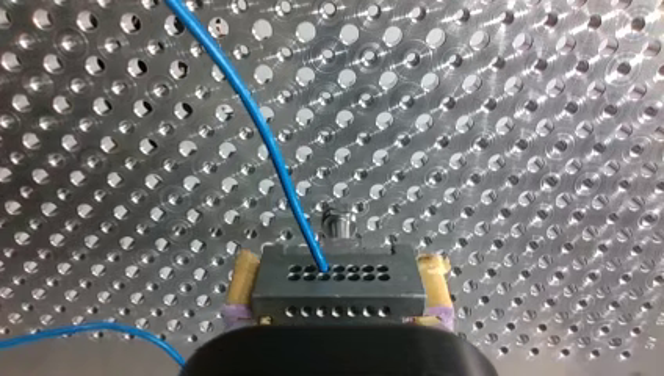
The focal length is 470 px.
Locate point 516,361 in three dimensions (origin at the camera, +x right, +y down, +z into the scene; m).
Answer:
(0.119, 0.104, 0.310)

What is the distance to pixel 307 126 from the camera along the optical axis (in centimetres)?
23.8

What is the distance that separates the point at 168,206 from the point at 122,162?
0.032m

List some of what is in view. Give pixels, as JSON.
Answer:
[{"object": "blue cable", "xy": [273, 149]}, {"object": "grey connector", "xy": [329, 278]}]

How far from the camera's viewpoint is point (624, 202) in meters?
0.256

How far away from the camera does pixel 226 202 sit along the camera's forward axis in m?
0.259

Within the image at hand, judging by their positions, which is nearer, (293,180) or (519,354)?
(293,180)

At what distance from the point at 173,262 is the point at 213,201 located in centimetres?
4.9

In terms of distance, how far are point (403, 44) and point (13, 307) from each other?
0.280 metres

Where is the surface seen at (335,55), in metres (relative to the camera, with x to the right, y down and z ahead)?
(0.001, -0.069, 0.223)

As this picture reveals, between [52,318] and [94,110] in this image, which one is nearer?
[94,110]

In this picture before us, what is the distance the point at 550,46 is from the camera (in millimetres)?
220

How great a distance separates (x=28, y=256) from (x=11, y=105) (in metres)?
0.091

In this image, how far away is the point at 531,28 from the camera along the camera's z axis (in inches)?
8.51

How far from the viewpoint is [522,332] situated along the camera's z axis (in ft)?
0.981

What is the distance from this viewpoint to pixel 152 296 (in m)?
0.289

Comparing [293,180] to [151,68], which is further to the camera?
[293,180]

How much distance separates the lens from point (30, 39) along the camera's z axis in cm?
22.1
